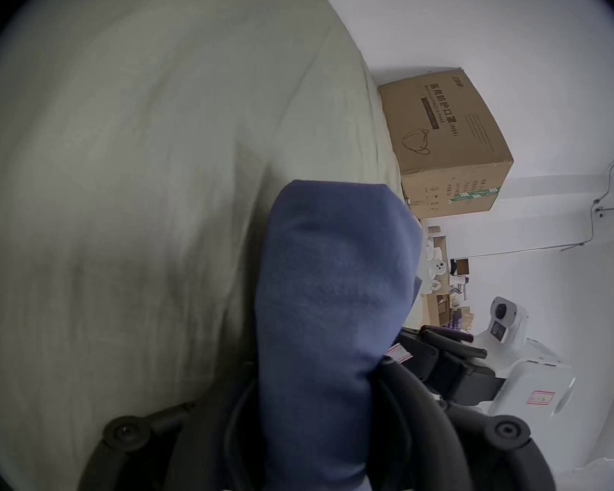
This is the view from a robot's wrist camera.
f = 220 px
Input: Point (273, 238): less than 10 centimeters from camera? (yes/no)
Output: Yes
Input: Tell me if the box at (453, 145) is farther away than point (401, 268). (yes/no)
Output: Yes
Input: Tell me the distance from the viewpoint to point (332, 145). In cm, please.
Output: Approximately 18.9 centimeters.
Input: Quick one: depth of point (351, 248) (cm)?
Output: That's 7.9 centimeters.
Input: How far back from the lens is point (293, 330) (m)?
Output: It's roughly 0.071 meters from the lens.
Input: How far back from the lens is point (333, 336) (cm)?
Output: About 7.0 centimeters from the camera.
